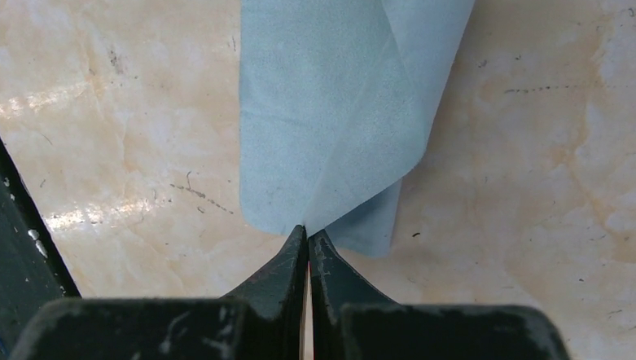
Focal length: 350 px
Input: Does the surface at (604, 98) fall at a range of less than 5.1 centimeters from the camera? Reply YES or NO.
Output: NO.
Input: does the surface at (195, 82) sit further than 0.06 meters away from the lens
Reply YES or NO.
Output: YES.
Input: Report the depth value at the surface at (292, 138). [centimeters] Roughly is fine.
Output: 15 centimeters.
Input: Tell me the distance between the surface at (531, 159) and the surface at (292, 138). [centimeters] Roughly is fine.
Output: 10 centimeters.
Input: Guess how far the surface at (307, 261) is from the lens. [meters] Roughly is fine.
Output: 0.11 meters.
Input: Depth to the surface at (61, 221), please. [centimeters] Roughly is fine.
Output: 18 centimeters.
